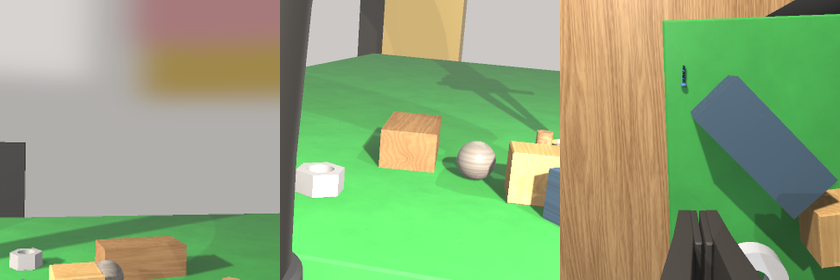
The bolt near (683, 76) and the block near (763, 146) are 3.7in apart.
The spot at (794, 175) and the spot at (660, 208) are 32.7in apart.
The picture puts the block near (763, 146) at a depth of 10.5in.
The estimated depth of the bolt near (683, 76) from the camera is 11.3in.
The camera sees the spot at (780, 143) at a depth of 10.5in.
